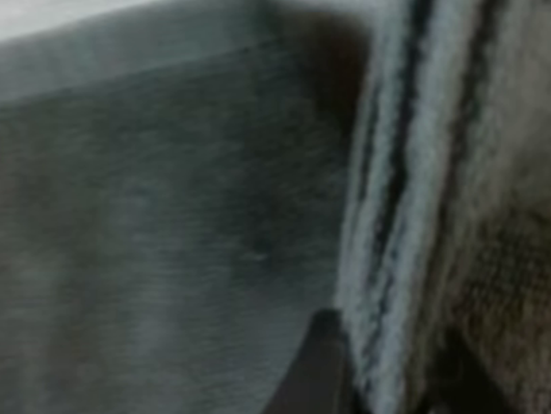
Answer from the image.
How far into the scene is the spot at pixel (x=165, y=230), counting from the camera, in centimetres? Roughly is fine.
about 15 cm
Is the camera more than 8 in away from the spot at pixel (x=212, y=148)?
no
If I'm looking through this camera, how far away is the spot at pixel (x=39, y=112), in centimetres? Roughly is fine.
about 15 cm
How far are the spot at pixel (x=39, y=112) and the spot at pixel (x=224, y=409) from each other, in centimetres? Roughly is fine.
about 6 cm
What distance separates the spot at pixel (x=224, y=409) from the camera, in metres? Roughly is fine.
about 0.15 m
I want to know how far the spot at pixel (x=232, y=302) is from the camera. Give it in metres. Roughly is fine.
about 0.15 m
